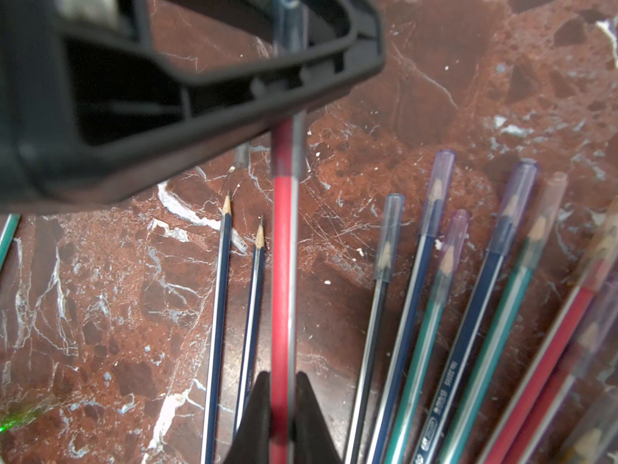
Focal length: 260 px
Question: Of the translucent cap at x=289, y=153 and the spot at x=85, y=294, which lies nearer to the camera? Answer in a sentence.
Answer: In this photo, of the translucent cap at x=289, y=153 and the spot at x=85, y=294, the one closer to the camera is the translucent cap at x=289, y=153.

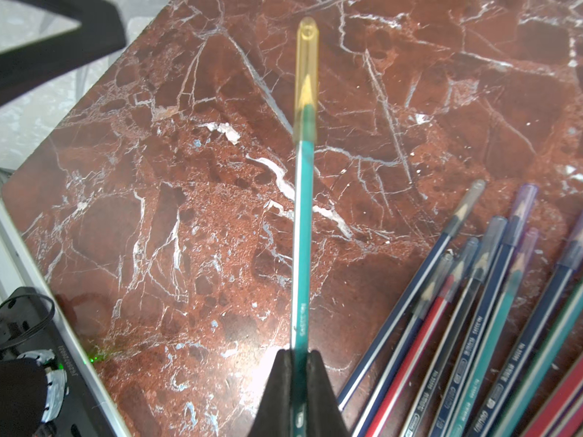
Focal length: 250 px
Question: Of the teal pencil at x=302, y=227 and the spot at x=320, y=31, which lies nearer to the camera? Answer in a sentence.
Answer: In this photo, of the teal pencil at x=302, y=227 and the spot at x=320, y=31, the one closer to the camera is the teal pencil at x=302, y=227.

